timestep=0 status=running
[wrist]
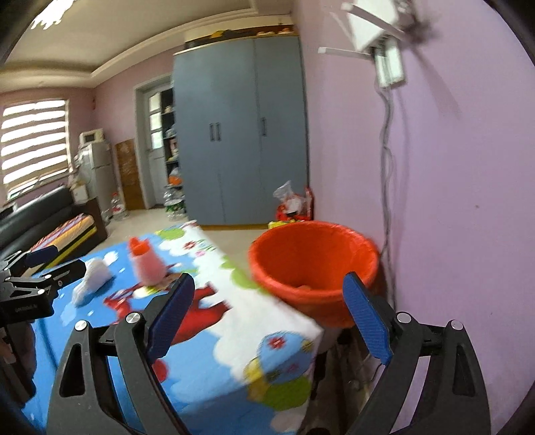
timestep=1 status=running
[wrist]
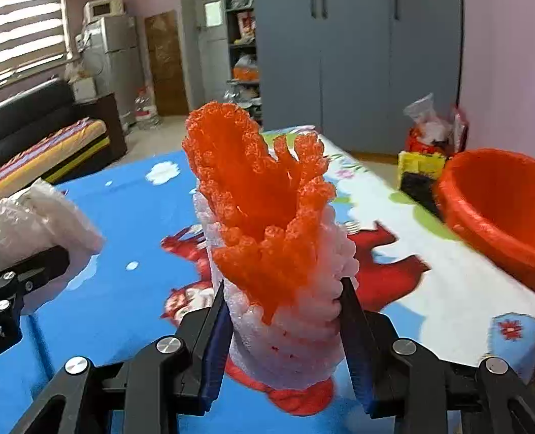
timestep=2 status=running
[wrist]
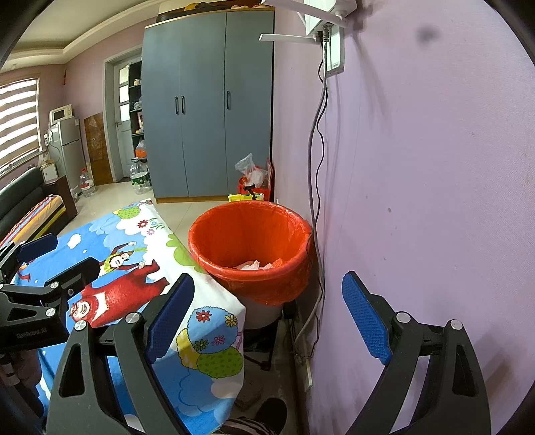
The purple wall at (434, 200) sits 108 millimetres from the camera.
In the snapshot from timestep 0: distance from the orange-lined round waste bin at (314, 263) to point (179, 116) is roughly 1813 millimetres
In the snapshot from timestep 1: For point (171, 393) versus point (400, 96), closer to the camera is point (171, 393).
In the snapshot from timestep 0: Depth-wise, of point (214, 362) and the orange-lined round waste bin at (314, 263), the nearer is point (214, 362).
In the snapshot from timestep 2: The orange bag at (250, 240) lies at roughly 573 millimetres from the camera.
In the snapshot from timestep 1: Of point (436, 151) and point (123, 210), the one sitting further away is point (436, 151).
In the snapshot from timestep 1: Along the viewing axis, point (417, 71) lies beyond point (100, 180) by 904 millimetres.
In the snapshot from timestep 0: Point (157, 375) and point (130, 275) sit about 287 millimetres from each other.
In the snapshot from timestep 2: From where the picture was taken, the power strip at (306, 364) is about 438 millimetres away.
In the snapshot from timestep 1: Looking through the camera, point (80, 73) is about 2779 millimetres away.
